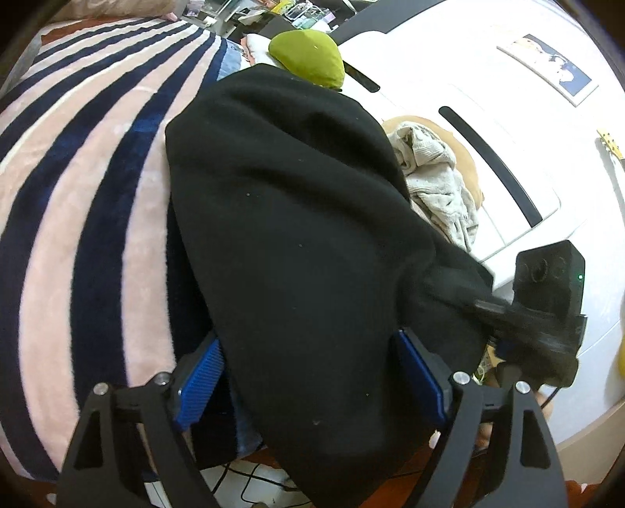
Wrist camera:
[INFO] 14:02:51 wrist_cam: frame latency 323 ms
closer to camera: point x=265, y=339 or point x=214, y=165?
point x=265, y=339
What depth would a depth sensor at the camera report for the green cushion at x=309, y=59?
0.598m
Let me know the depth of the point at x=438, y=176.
0.415m
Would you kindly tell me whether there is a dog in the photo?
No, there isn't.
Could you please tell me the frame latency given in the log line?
323 ms
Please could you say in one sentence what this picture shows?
It shows a gripper at a large black cloth, beside a striped cover and white furniture in a cluttered indoor space.
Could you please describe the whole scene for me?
Two gripper fingers with blue pads are in front of a large piece of black fabric, with a striped plush cover in dark blue and pale pink on the left. On the right are white surfaces with dark strips, a crumpled light grey cloth and a dark boxy device with a small green light. A rounded green item sits near the top.
